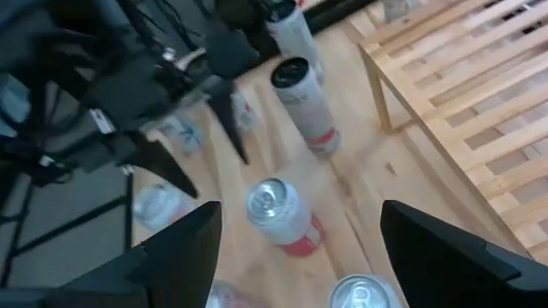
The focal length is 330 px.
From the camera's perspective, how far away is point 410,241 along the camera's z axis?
0.290 ft

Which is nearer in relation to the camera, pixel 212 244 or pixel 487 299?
pixel 487 299

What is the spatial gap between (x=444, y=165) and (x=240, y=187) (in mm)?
310

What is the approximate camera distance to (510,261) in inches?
2.59

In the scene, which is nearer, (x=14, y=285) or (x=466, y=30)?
(x=466, y=30)

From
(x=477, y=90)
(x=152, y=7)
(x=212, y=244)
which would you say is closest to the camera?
(x=212, y=244)

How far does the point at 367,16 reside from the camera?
2.200 ft

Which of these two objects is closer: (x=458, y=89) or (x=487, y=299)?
(x=487, y=299)

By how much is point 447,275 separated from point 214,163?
56.7cm

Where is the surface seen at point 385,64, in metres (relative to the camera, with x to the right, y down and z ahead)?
(0.118, -0.094, 0.352)

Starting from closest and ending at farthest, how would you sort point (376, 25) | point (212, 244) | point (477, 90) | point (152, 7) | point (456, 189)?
point (212, 244), point (477, 90), point (456, 189), point (376, 25), point (152, 7)

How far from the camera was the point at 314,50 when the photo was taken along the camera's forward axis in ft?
1.870

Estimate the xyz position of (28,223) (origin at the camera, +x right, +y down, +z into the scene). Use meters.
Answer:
(-1.709, 0.481, 2.315)

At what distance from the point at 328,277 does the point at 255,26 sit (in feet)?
1.591

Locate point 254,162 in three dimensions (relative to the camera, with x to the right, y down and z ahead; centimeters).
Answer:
(-3.3, 1.5, 58.1)

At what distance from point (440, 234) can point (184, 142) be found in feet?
1.958

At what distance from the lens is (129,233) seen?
0.615 meters

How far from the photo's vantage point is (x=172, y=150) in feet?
2.275

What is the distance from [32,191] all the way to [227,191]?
8.649 ft

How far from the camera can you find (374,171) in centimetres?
47.6

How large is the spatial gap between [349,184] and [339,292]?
211 millimetres

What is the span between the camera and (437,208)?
41.2 centimetres

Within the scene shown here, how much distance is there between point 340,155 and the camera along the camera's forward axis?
1.694 ft
